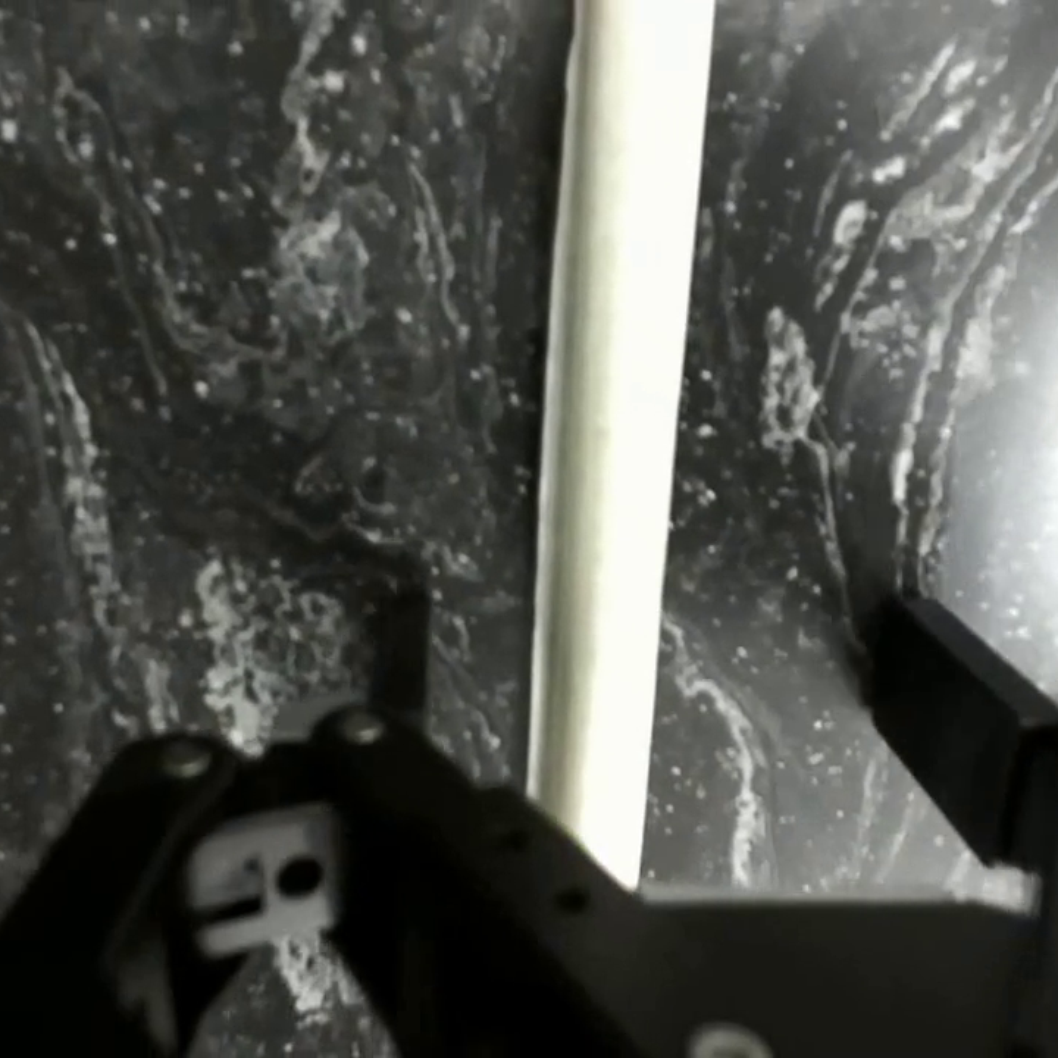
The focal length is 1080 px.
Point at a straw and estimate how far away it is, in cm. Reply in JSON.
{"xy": [617, 413], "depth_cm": 14.4}
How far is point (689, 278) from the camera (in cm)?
14.7
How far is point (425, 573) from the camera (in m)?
0.163
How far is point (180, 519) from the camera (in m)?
0.162
